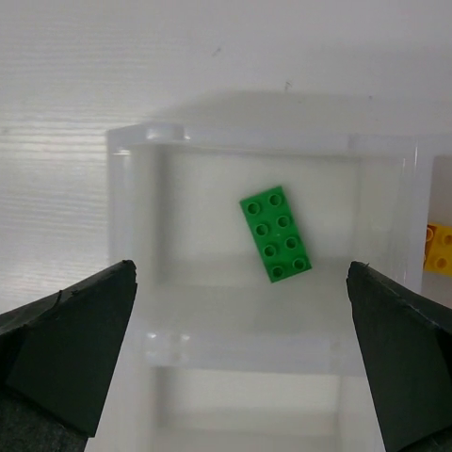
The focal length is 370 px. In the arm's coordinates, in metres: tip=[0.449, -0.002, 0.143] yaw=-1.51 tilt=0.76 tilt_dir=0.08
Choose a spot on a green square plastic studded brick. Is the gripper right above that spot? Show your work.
Green square plastic studded brick: at (267, 212)
Spot straight below the gripper: (251, 231)
Gap right in the image ≈ 0.011 m
Gap up in the image ≈ 0.014 m
Image right, in the arm's axes = (cos(yaw), sin(yaw)) = (cos(-1.51), sin(-1.51)) = (0.061, -0.998)
Image up, in the arm's axes = (-sin(yaw), cos(yaw)) = (0.998, 0.061)
Move = gap right · image right + gap up · image up = 0.011 · (0.061, -0.998) + 0.014 · (0.998, 0.061) = (0.015, -0.010) m
New position = tip + move = (0.449, -0.002) + (0.015, -0.010) = (0.464, -0.012) m
Distance to move = √(0.015² + (-0.010)²) = 0.018 m
Lined up (within 0.02 m)? 0.018 < 0.02, so yes
